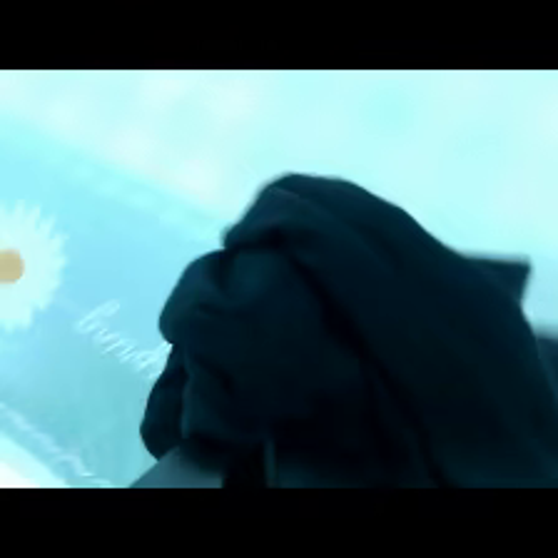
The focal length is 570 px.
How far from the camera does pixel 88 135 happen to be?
535 mm

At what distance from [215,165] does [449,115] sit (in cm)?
18.7

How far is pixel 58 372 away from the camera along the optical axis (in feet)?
1.665

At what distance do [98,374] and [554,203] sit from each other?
0.374 meters

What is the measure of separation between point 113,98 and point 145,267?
6.61 inches

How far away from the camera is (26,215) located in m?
0.546

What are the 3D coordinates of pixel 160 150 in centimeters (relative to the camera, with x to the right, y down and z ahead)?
(-7.2, -14.1, 50.3)

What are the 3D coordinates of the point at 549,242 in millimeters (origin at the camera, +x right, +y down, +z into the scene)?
(208, -46, 389)

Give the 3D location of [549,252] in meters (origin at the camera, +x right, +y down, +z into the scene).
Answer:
(0.208, -0.039, 0.388)

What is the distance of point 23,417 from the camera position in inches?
20.24

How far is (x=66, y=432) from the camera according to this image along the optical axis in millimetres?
494

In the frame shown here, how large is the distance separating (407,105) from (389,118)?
1.5 cm

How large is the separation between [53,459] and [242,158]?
0.304 metres

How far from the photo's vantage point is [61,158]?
0.543 metres

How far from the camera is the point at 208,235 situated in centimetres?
47.5

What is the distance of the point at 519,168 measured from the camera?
40.3cm

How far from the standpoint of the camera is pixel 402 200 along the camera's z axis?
16.79 inches

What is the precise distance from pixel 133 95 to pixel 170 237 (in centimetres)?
14.3
